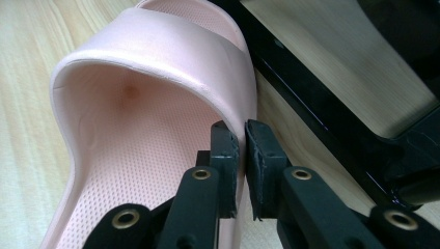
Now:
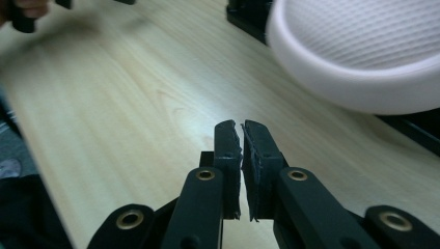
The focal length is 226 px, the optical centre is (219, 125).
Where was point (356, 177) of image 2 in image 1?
hidden
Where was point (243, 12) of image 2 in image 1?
out of view
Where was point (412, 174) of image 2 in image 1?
hidden
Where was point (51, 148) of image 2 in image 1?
out of view
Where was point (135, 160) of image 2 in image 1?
[35, 115]
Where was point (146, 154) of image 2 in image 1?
[51, 111]
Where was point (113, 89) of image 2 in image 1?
[42, 35]
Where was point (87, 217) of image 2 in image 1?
out of view
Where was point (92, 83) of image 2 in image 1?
[20, 23]
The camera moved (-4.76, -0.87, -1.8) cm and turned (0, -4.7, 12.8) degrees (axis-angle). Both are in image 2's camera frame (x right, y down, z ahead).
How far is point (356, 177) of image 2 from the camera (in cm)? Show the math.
Match in image 1: hidden, so can't triangulate
Depth by eye ≈ 16.1 cm
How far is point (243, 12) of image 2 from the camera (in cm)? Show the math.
Match in image 1: out of view, so can't triangulate
Depth by eye ≈ 24.1 cm
